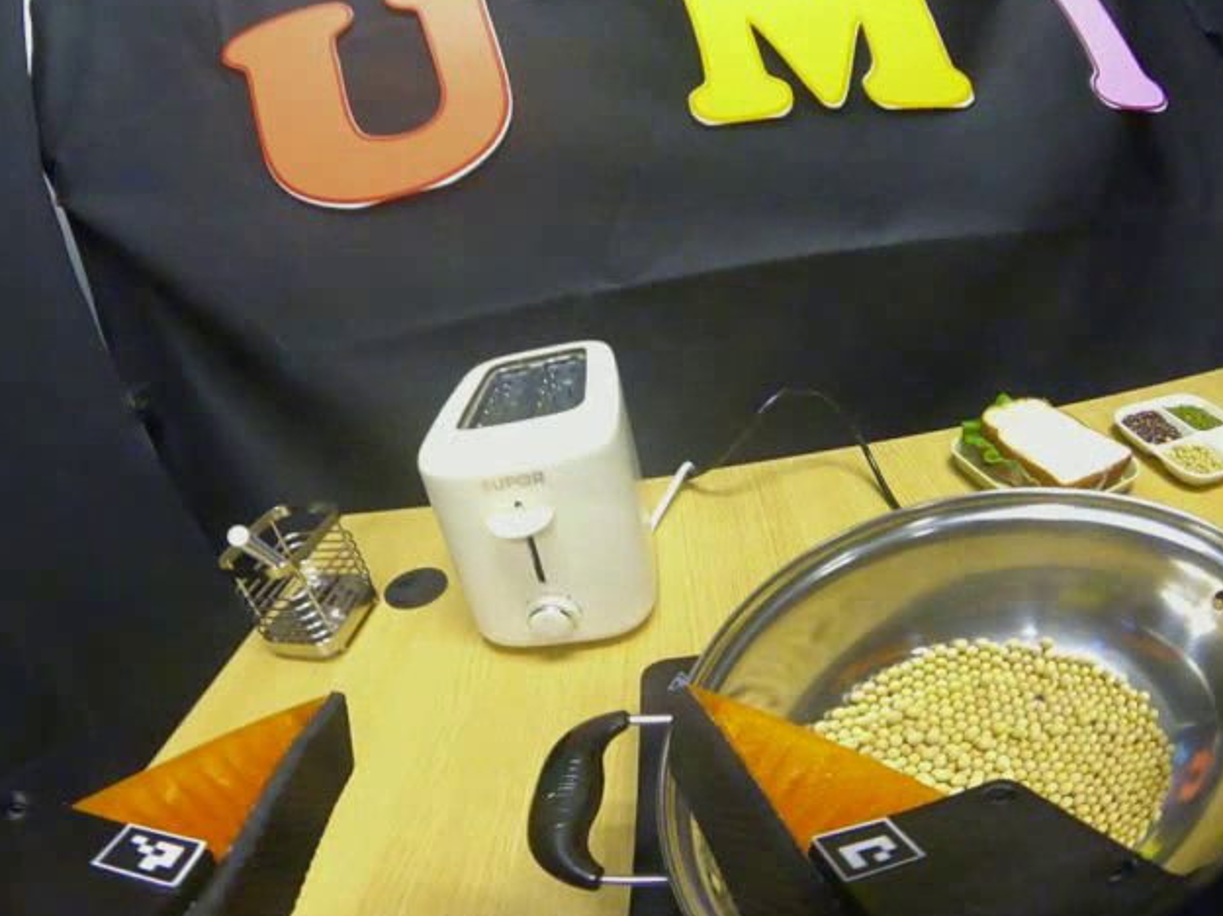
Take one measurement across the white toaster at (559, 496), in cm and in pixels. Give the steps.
Actual size ≈ 11.5 cm
Opposite edges: (440, 521), (639, 481)
Apparent size = √((639 − 440)² + (521 − 481)²) = 203 px
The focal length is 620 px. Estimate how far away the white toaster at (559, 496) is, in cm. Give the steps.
Depth = focal length × actual size / apparent size = 620 × 11.5 / 203 = 35.1 cm
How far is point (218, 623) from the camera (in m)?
0.674
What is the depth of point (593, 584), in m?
0.354
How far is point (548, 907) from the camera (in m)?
0.199
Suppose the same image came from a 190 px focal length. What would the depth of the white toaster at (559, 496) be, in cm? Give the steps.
Depth = focal length × actual size / apparent size = 190 × 11.5 / 203 = 10.8 cm
